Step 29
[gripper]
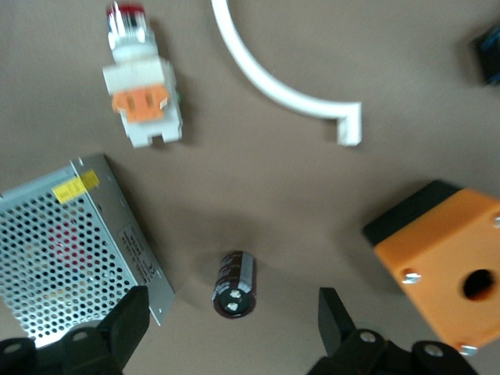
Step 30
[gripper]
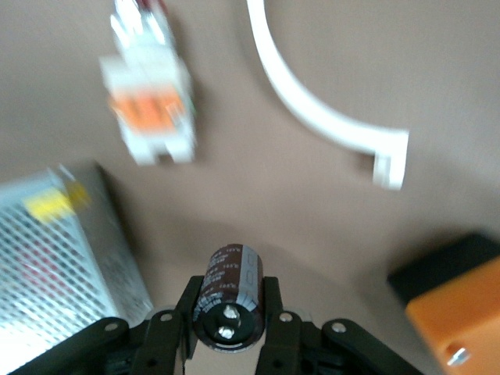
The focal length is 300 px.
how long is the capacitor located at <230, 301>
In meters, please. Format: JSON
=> {"estimate_m": 0.049}
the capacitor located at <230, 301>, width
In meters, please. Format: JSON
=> {"estimate_m": 0.027}
